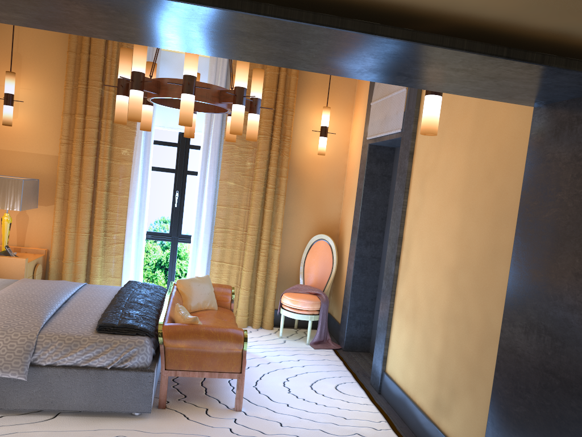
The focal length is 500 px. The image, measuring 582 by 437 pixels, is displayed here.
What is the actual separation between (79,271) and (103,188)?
91 centimetres

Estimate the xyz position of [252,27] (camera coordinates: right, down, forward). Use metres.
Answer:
(-0.12, -0.63, 1.58)

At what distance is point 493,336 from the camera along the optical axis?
2786mm

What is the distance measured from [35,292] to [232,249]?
2.22 metres

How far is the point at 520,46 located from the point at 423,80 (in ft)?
1.25

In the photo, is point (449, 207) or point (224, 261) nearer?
point (449, 207)

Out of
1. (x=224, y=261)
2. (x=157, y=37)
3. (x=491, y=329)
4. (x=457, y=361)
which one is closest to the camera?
(x=157, y=37)

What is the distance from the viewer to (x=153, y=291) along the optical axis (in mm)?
4446

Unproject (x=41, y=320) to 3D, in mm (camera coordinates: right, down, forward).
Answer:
(-1661, 609, 3359)

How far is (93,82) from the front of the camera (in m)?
5.15

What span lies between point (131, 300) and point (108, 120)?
7.22 ft

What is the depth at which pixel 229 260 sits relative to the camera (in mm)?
5654

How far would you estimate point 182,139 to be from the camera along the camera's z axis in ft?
19.0

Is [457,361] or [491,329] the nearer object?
[491,329]

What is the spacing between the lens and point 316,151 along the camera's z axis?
585 cm

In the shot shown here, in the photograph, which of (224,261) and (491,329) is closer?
(491,329)

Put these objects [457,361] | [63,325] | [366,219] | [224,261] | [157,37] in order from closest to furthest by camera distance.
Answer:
[157,37] → [457,361] → [63,325] → [366,219] → [224,261]

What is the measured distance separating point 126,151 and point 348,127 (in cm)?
250

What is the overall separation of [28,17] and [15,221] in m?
4.17

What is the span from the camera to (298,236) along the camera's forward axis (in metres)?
5.91

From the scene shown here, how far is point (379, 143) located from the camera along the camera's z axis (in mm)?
4906

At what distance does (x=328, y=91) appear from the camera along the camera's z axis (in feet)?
18.4

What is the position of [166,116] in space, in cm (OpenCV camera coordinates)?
(-142, -128, 573)
